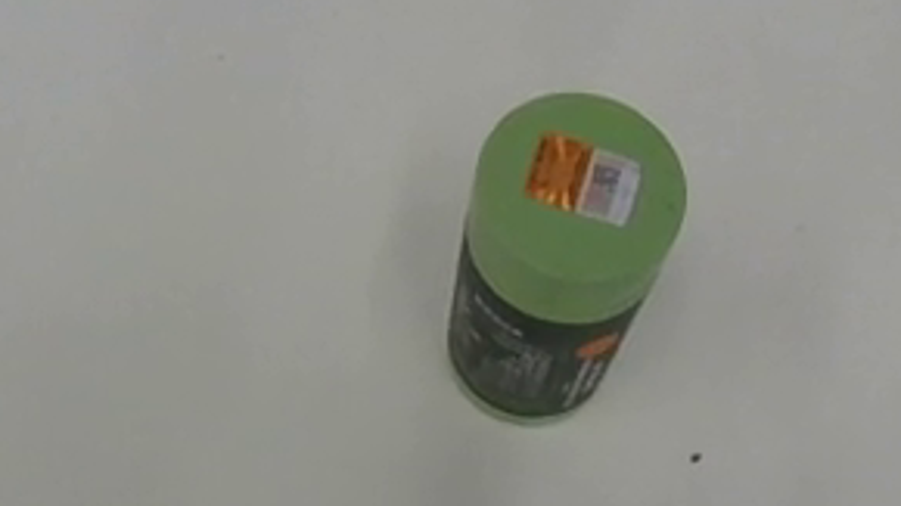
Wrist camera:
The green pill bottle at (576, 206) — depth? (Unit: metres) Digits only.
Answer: 0.279
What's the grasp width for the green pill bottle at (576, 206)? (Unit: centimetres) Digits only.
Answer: 4.6
